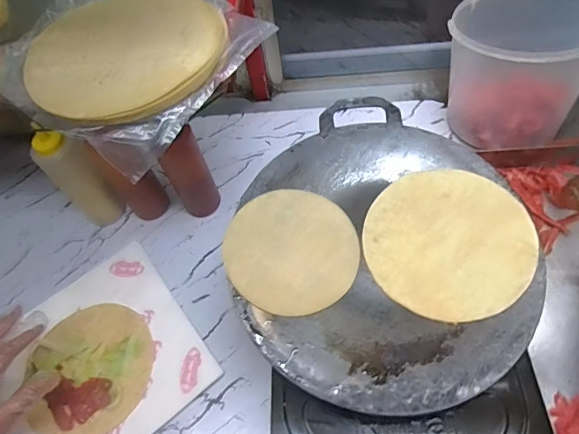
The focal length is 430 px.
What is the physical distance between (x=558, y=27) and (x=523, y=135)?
0.557 ft

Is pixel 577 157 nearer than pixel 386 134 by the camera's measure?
No

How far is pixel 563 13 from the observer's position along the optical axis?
621 mm

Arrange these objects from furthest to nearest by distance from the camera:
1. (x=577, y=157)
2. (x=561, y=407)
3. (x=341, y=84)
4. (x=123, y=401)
(x=341, y=84)
(x=577, y=157)
(x=123, y=401)
(x=561, y=407)

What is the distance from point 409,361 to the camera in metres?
0.434

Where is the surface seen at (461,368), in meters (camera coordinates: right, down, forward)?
(0.164, 0.143, 0.422)

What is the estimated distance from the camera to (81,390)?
561 mm

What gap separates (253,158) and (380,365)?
446 millimetres

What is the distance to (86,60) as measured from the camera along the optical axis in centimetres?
46.5

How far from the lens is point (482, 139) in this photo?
0.681 m

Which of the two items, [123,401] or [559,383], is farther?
[123,401]

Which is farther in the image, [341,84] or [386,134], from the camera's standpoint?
[341,84]

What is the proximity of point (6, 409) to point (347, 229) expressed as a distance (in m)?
0.416

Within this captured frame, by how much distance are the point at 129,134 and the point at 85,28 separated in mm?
150

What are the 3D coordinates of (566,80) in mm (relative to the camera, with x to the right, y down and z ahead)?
(396, -196, 604)

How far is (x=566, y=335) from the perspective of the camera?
1.708ft

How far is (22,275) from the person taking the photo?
680mm

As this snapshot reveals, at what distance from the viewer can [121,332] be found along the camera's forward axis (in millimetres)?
601

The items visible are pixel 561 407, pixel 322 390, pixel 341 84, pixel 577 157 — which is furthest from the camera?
pixel 341 84

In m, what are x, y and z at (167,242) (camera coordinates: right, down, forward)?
(-0.193, 0.038, 0.686)

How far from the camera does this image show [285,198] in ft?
1.767

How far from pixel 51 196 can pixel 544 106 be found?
0.819m

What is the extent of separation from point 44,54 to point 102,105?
11.5 centimetres
